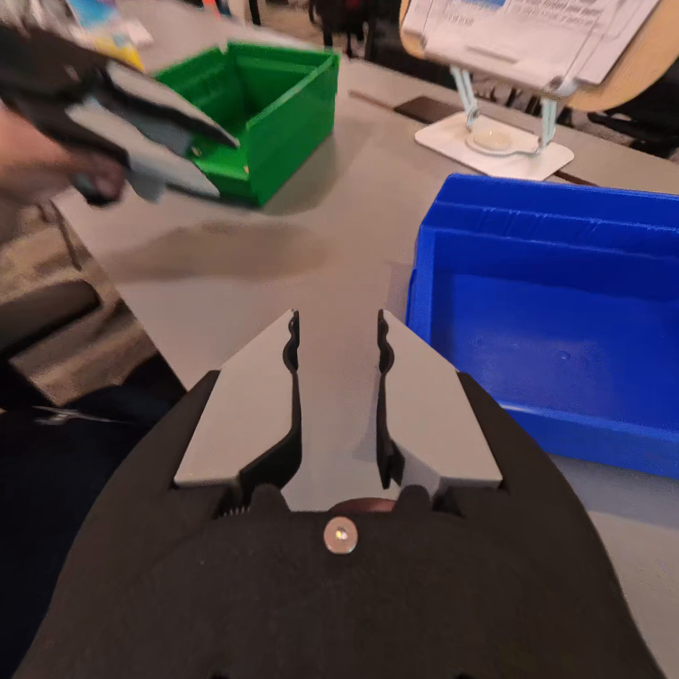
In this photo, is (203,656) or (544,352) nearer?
(203,656)

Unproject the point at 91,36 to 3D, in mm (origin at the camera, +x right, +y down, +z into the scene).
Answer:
(-496, -606, 570)

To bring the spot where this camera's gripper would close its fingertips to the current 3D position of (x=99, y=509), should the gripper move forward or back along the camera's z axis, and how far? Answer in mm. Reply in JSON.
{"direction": "back", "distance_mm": 96}

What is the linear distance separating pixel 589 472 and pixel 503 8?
492 millimetres

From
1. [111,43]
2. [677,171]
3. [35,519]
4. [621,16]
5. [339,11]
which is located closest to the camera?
[35,519]

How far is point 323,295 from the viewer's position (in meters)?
0.311

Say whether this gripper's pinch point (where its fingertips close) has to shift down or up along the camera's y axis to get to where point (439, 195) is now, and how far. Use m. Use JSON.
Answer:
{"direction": "up", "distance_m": 0.121}

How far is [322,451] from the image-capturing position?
8.84 inches

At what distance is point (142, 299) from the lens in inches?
12.15

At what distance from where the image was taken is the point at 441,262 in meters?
0.321

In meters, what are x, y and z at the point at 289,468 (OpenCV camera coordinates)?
(-0.013, 0.033, 0.074)

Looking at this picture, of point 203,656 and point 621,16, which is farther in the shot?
point 621,16

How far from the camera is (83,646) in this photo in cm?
3.8

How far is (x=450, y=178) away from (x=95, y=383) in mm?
1339

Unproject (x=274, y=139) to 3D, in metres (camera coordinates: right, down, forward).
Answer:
(-0.082, -0.255, 0.363)

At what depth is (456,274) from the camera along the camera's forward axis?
327mm

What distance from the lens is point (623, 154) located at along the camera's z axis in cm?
47.2

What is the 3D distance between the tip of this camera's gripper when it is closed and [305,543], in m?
0.115

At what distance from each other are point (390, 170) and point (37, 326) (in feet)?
1.754

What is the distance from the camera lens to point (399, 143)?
0.496 m

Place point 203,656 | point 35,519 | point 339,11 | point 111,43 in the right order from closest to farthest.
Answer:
point 203,656 < point 35,519 < point 111,43 < point 339,11

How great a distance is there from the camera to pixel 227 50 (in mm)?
490

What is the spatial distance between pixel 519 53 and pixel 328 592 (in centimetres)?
50.8

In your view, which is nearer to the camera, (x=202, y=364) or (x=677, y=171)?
(x=202, y=364)

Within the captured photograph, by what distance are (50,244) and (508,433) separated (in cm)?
218.0

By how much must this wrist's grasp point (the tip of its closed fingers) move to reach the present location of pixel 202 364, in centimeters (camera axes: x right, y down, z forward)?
(-12.7, 3.8, 11.3)

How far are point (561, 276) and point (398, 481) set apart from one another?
33.8 centimetres
